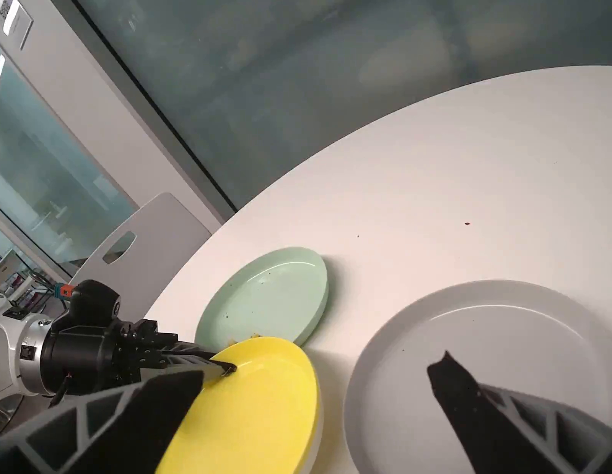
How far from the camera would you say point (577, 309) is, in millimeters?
225
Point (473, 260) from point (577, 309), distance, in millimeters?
117
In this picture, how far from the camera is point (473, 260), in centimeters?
34
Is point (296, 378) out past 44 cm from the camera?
No.
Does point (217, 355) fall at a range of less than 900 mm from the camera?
Yes.
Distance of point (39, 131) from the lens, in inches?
77
